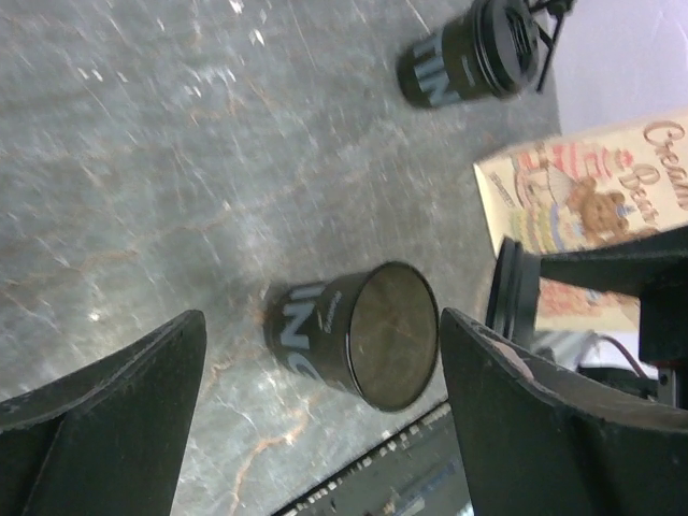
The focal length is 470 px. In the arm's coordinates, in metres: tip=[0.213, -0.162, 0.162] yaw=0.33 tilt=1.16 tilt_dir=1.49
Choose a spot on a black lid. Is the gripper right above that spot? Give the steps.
Black lid: pixel (507, 26)
Spot straight below the gripper: (137, 315)
Offset right in the picture ≈ 0.250 m
Offset up in the picture ≈ 0.234 m
Picture right, in the arm's axes = (cos(yaw), sin(yaw)) = (cos(0.33), sin(0.33)) = (0.946, 0.324)
Picture up, in the arm's axes = (-sin(yaw), cos(yaw)) = (-0.324, 0.946)
Move = offset right × picture right + offset up × picture up = 0.250 × (0.946, 0.324) + 0.234 × (-0.324, 0.946) = (0.161, 0.302) m
Goal = tip + move = (0.213, -0.162) + (0.161, 0.302) = (0.374, 0.140) m
Distance to move = √(0.161² + 0.302²) = 0.342 m
Lined up (within 0.02 m)? 0.342 ≥ 0.02, so no
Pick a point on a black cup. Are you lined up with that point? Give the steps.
Black cup: pixel (352, 325)
Spot straight below the gripper: (137, 315)
Offset right in the picture ≈ 0.081 m
Offset up in the picture ≈ -0.005 m
Picture right, in the arm's axes = (cos(yaw), sin(yaw)) = (cos(0.33), sin(0.33)) = (0.946, 0.324)
Picture up, in the arm's axes = (-sin(yaw), cos(yaw)) = (-0.324, 0.946)
Move = offset right × picture right + offset up × picture up = 0.081 × (0.946, 0.324) + (-0.005) × (-0.324, 0.946) = (0.078, 0.022) m
Goal = tip + move = (0.213, -0.162) + (0.078, 0.022) = (0.291, -0.140) m
Distance to move = √(0.078² + 0.022²) = 0.081 m
Lined up (within 0.02 m)? 0.081 ≥ 0.02, so no
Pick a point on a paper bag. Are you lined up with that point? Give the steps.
Paper bag: pixel (586, 190)
Spot straight below the gripper: (137, 315)
Offset right in the picture ≈ 0.401 m
Offset up in the picture ≈ 0.122 m
Picture right, in the arm's axes = (cos(yaw), sin(yaw)) = (cos(0.33), sin(0.33)) = (0.946, 0.324)
Picture up, in the arm's axes = (-sin(yaw), cos(yaw)) = (-0.324, 0.946)
Move = offset right × picture right + offset up × picture up = 0.401 × (0.946, 0.324) + 0.122 × (-0.324, 0.946) = (0.340, 0.245) m
Goal = tip + move = (0.213, -0.162) + (0.340, 0.245) = (0.553, 0.083) m
Distance to move = √(0.340² + 0.245²) = 0.419 m
Lined up (within 0.02 m)? 0.419 ≥ 0.02, so no
